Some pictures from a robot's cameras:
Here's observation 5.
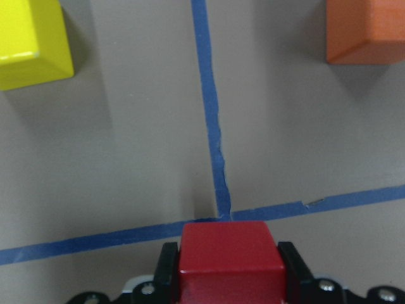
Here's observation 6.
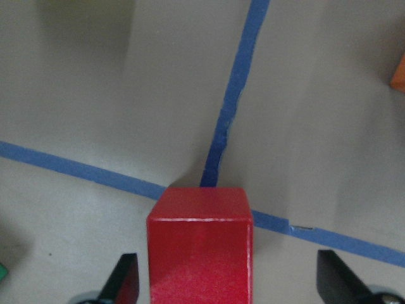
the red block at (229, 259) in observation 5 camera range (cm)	13.8
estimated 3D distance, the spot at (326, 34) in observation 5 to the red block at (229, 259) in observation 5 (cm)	16.3
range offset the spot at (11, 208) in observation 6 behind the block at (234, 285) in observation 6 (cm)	5.6
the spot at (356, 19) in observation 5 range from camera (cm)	16.5
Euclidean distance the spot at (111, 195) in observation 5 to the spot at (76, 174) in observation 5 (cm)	2.7
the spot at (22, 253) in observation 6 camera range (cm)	19.8
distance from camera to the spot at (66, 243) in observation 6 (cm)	19.5
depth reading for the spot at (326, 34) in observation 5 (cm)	20.1
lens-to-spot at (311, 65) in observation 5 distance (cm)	20.2
